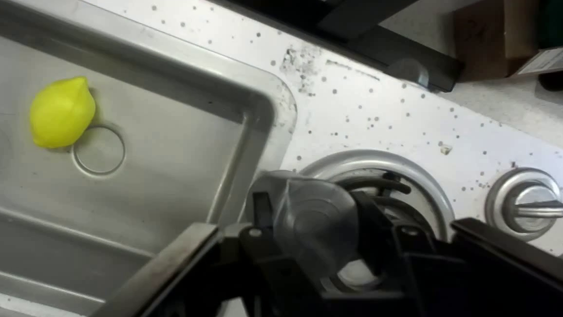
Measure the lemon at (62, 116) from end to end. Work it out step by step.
Actual size: about 4.6 cm
Endpoints: (56, 81), (68, 144)
Size in pixels = sqrt((68 - 56)^2 + (144 - 81)^2) = 64 px
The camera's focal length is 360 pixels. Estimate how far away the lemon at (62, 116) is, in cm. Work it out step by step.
Distance from the camera = focal length * actual size / size in pixels = 360 * 4.6 / 64 = 25.9 cm
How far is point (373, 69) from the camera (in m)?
0.238
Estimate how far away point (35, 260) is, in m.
0.246
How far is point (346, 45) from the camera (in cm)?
79.6
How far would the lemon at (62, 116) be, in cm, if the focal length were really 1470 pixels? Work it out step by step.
Distance from the camera = focal length * actual size / size in pixels = 1470 * 4.6 / 64 = 105.7 cm
